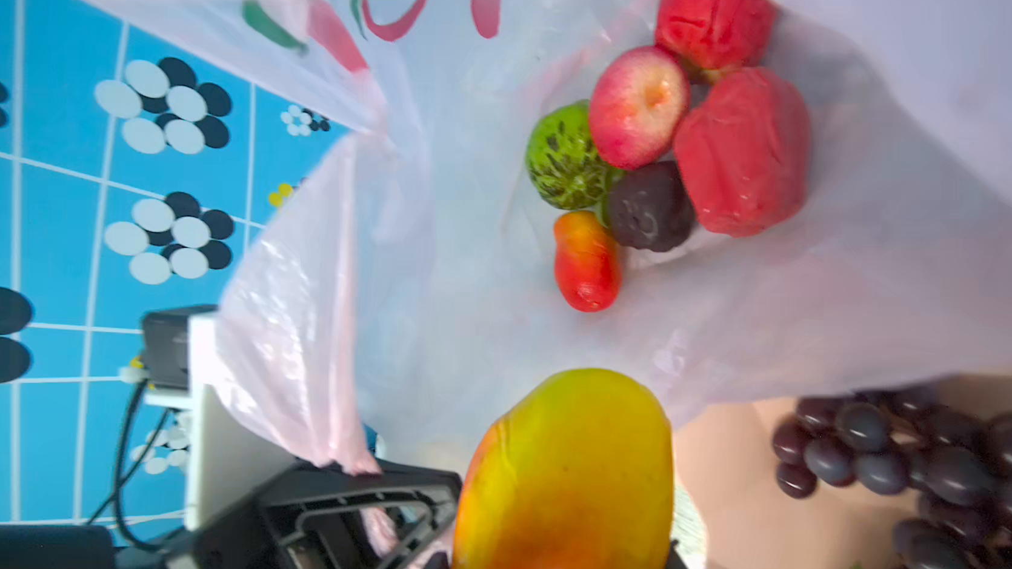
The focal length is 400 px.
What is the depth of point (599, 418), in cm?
8.3
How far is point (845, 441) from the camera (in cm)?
17.1
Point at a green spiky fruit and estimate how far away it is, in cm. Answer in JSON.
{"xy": [568, 166], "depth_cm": 28.4}
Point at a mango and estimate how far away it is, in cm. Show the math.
Location: (568, 497)
Opposite edges: (455, 533), (666, 557)
Apparent span = √((666 − 455)² + (557 − 533)²) = 212 px
Real span ≈ 4.2 cm
Depth = focal length × real span ÷ apparent span = 400 × 4.2 ÷ 212 = 7.9 cm
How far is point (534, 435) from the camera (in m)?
0.08
